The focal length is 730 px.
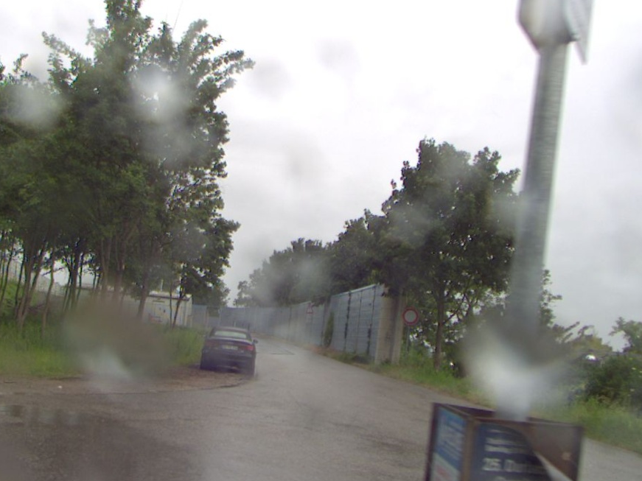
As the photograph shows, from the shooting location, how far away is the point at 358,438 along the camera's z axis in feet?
37.5

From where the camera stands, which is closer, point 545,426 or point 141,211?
point 545,426

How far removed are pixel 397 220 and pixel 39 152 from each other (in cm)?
1906

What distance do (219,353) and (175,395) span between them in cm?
842

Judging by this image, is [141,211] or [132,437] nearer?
[132,437]

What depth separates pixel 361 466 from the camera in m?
9.01

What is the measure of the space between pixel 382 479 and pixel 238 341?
47.9 feet

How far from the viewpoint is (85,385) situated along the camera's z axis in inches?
555

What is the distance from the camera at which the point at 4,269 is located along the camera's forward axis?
118 ft

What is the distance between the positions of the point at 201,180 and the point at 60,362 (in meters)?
16.4

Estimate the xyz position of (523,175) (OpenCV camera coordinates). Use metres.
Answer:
(0.83, -0.25, 3.25)

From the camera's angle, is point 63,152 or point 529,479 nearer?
point 529,479

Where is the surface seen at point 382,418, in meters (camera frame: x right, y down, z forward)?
(1.25, 3.51, 14.93)

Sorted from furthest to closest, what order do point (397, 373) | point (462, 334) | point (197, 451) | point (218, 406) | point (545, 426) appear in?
point (462, 334)
point (397, 373)
point (218, 406)
point (197, 451)
point (545, 426)

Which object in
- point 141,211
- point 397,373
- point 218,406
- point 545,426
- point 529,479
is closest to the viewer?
point 529,479

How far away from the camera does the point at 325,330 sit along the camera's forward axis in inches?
2253

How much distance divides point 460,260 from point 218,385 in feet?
56.9

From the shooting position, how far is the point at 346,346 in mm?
49136

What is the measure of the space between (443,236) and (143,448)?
24.5m

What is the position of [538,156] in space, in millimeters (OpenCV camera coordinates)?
(931, -338, 3400)

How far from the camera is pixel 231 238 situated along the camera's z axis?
108 feet

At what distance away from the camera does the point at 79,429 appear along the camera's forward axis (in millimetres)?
8694

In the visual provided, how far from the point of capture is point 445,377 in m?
29.2
